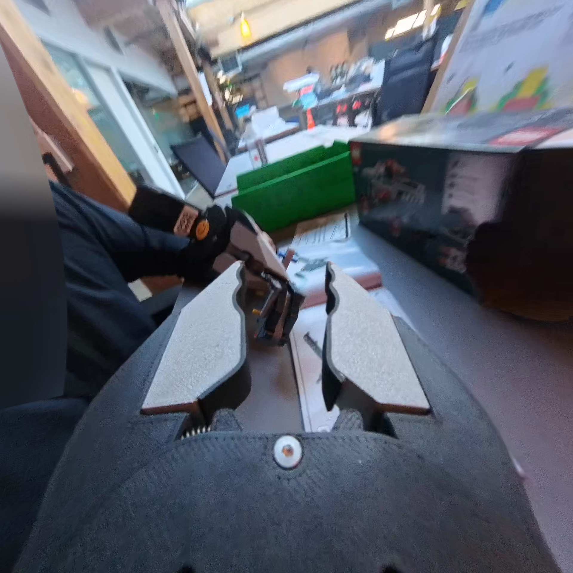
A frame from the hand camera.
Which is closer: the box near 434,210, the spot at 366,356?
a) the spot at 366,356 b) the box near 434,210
a) the spot at 366,356
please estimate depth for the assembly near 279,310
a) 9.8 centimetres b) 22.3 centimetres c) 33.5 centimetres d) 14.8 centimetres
b) 22.3 centimetres
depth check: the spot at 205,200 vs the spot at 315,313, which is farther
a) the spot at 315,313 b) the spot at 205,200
b) the spot at 205,200
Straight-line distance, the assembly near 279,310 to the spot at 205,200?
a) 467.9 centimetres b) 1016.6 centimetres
a) 467.9 centimetres
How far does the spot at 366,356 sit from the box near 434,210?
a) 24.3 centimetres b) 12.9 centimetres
a) 24.3 centimetres
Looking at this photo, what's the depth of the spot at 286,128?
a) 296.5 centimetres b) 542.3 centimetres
a) 296.5 centimetres
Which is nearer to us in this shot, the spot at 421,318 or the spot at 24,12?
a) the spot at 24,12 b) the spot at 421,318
b) the spot at 421,318
